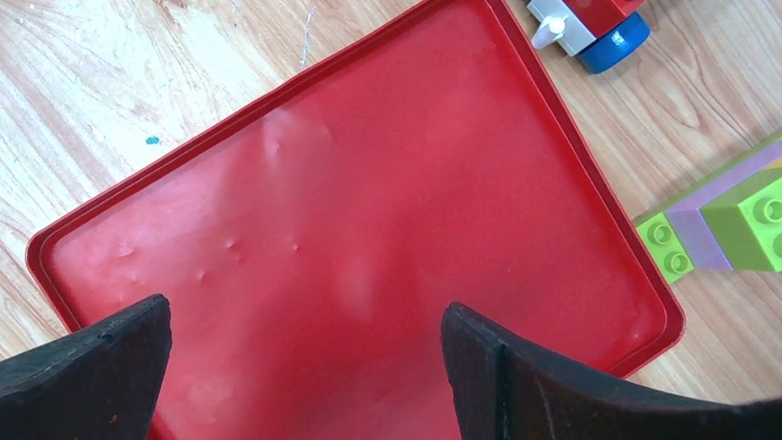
In a horizontally mirrored copy of this shot, the toy near (594, 23) sits on which side of the flat red lid near (358, 212), right or left?
left

Suppose the toy near (594, 23) and the blocks near (725, 224) swapped positions. From the camera's view, which side of the toy near (594, 23) would the blocks near (725, 224) sit on, right or left?
left

If the blocks near (725, 224) slides left in the image, does the sideways gap between it and the flat red lid near (358, 212) get smaller?
yes

